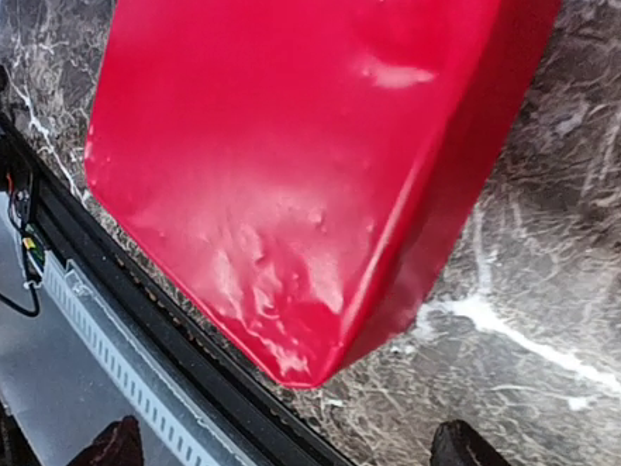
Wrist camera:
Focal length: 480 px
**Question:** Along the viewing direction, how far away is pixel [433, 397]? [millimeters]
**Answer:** 206 mm

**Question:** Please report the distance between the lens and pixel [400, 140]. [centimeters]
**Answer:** 12.9 cm

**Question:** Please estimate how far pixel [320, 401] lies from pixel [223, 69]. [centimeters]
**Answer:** 17.3 cm

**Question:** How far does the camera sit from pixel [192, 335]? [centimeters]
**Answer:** 30.8 cm

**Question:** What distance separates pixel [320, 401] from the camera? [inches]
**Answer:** 9.7 in

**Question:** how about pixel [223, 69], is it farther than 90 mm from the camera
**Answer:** yes

